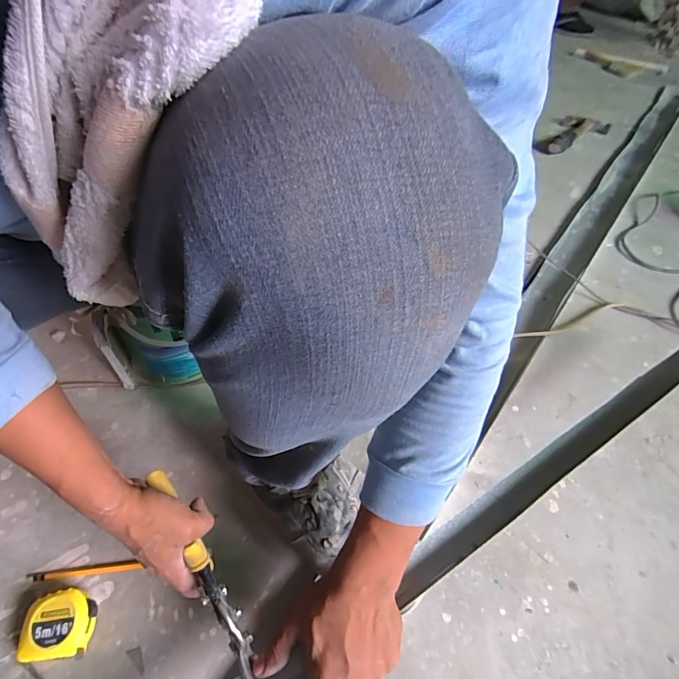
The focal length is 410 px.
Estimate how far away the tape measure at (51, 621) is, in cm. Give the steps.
Opposite edges: (22, 625), (95, 625)
True span ≈ 8.3 cm
Span in the image = 95 - 22 = 73 px
Distance = focal length · true span / span in the image = 410 · 8.3 / 73 = 46.6 cm
